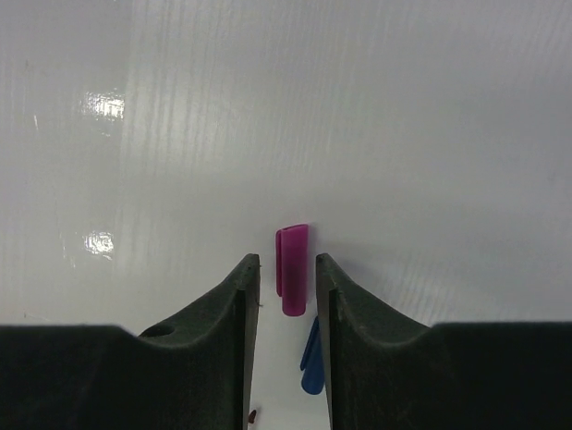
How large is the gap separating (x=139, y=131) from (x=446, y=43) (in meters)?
0.134

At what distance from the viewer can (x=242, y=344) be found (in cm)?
9.3

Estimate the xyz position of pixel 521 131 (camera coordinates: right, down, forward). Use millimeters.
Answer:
(94, -33, 142)

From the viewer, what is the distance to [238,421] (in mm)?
88

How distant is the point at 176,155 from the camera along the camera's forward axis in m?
0.164

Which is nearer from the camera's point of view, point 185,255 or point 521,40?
point 521,40

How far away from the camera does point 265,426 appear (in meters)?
0.188

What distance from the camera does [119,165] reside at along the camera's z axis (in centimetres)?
16.9

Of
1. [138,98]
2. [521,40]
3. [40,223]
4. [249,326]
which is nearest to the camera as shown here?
[249,326]

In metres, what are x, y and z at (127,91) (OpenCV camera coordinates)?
(-0.070, -0.055, 0.161)

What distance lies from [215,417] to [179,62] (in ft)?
0.455

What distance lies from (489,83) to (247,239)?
4.69 inches

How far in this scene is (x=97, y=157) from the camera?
0.170 metres

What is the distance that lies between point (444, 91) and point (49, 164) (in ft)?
0.594

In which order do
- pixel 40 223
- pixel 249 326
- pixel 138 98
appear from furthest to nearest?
pixel 40 223, pixel 138 98, pixel 249 326

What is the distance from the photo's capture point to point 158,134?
163 millimetres

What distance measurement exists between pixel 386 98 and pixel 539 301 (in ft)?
0.363

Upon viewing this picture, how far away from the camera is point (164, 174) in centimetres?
16.7

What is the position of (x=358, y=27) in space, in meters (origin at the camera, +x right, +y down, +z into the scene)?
(0.028, -0.074, 0.143)

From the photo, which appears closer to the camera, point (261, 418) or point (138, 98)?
point (138, 98)

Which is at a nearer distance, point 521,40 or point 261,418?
point 521,40

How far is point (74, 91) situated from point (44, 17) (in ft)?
0.106

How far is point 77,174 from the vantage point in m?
0.173
